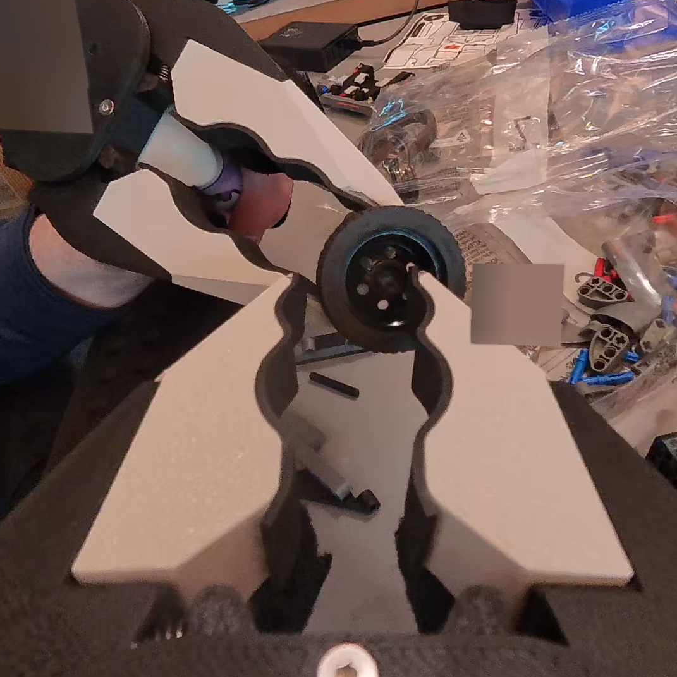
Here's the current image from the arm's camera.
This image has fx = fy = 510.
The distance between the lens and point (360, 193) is 15.4 cm.
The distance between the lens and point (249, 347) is 10.2 cm.
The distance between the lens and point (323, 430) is 26.5 cm.
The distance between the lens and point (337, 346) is 28.9 cm.
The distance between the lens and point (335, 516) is 23.5 cm.
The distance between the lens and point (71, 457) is 7.9 cm.
